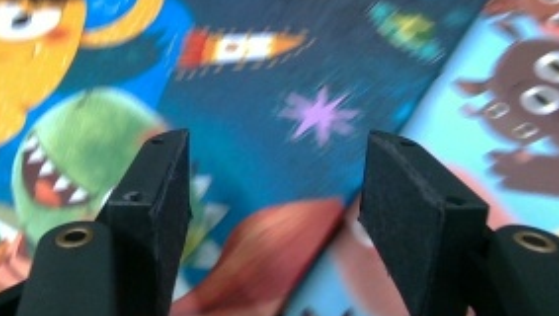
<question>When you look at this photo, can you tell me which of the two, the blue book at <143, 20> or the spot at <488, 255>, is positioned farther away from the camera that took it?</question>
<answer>It's the blue book at <143, 20>.</answer>
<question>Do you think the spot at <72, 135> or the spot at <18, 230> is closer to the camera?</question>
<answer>Should be the spot at <18, 230>.</answer>
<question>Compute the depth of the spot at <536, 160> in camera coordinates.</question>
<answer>That's 12.7 cm.</answer>
